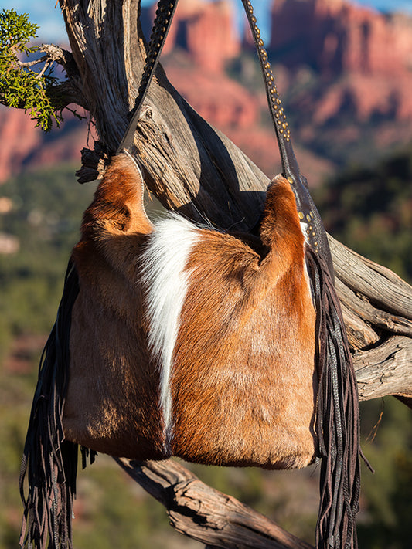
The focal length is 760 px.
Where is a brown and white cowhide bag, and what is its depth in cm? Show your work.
Pixel: (191, 334)
Opposite edges: (110, 165), (263, 466)
Span in the image = √((263 - 110)² + (466 - 165)²) = 338 px
Actual span ≈ 48.0 cm
Depth = focal length · actual span / span in the image = 760 · 48.0 / 338 = 107.9 cm
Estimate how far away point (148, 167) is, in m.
1.298
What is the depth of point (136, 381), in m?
1.090
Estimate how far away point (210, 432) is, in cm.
107.6
